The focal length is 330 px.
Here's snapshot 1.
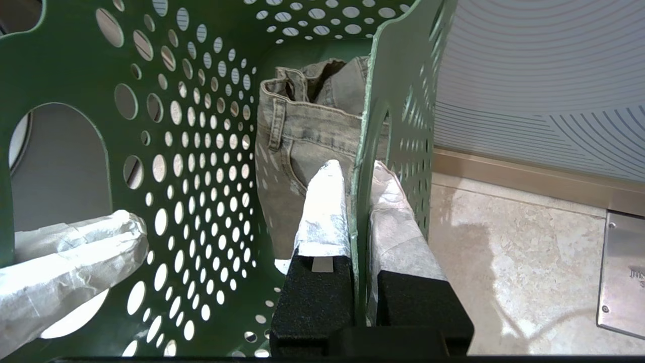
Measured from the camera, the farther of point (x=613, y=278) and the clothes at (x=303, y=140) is point (x=613, y=278).
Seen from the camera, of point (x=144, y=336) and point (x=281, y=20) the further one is point (x=281, y=20).
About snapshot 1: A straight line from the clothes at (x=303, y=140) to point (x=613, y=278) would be 65 cm long.
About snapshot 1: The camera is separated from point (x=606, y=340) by 57 cm.
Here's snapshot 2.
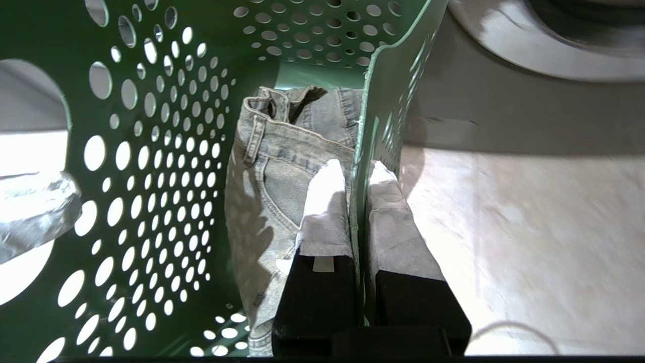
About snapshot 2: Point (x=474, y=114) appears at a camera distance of 42 cm.
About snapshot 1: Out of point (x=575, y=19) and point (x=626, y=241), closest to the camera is point (x=575, y=19).
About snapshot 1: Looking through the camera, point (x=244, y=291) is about 32 cm away.
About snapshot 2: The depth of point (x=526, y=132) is 42 cm.
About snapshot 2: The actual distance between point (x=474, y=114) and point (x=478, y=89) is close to 3 cm.
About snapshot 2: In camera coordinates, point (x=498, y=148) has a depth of 42 cm.
